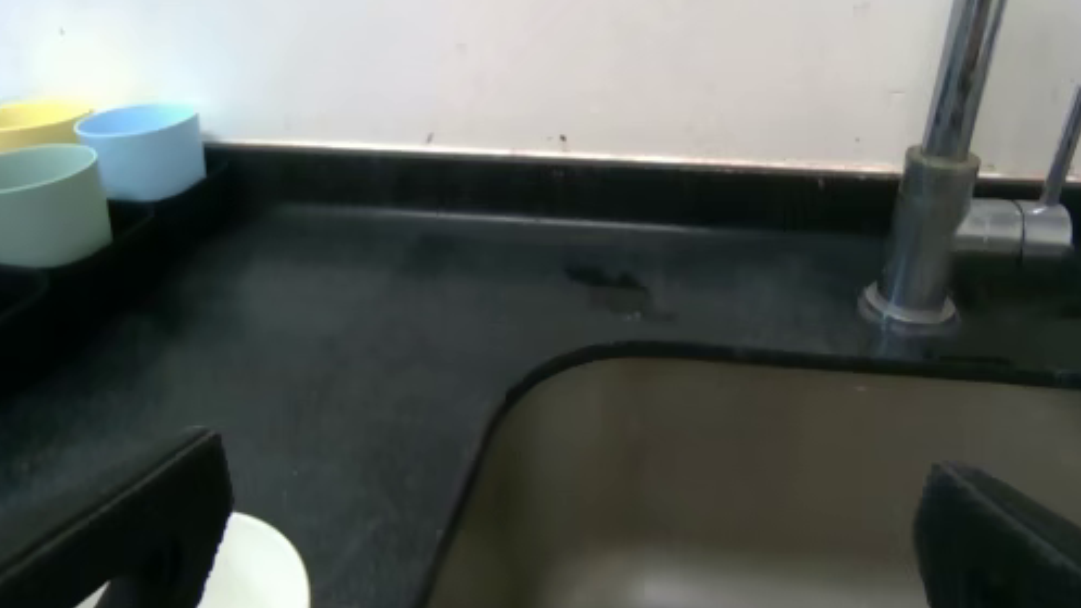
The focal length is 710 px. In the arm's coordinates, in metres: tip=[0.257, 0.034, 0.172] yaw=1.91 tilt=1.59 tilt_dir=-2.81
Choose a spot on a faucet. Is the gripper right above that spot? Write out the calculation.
Faucet: at (949, 222)
Going straight down, the gripper lands: below the image
Error right in the image ≈ 0.195 m
Error up in the image ≈ 0.276 m
Image right, in the arm's axes = (cos(yaw), sin(yaw)) = (cos(1.91), sin(1.91)) = (-0.333, 0.943)
Image up, in the arm's axes = (-sin(yaw), cos(yaw)) = (-0.943, -0.333)
Move = error right × image right + error up × image up = 0.195 × (-0.333, 0.943) + 0.276 × (-0.943, -0.333) = (-0.325, 0.092) m
Target = tip + move = (0.257, 0.034) + (-0.325, 0.092) = (-0.068, 0.126) m
Length of the move = √((-0.325)² + 0.092²) = 0.338 m
Lined up (within 0.02 m)? 0.338 ≥ 0.02, so no
